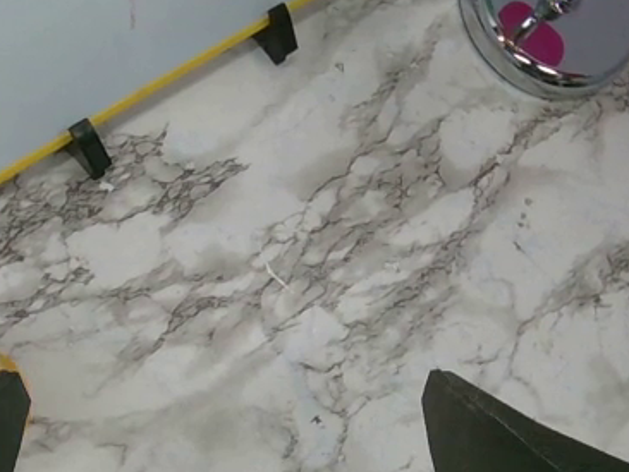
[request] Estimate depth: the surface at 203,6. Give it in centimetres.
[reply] 41.1 cm
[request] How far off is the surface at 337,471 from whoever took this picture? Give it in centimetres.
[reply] 40.9 cm
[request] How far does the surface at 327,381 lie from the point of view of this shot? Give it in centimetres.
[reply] 42.3 cm
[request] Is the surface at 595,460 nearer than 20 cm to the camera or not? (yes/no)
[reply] yes
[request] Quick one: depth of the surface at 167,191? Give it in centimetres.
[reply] 42.4 cm
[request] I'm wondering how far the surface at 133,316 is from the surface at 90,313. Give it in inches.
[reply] 1.0 in
